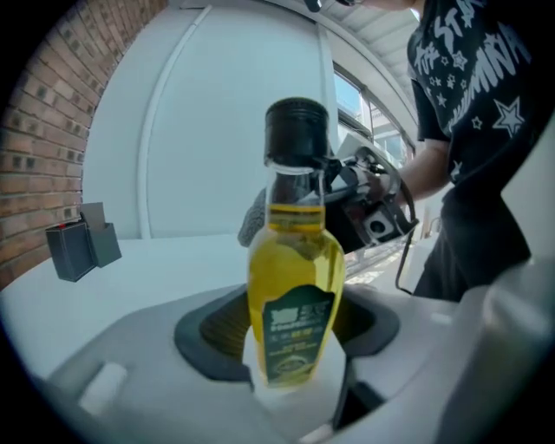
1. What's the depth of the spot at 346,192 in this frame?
I'd say 0.114 meters.
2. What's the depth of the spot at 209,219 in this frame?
I'd say 0.506 meters.
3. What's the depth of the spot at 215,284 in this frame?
I'd say 0.215 meters.
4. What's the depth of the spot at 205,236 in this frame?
I'd say 0.487 meters.
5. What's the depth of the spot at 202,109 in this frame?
I'd say 0.406 meters.
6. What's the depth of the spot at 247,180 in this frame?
I'd say 0.554 meters.
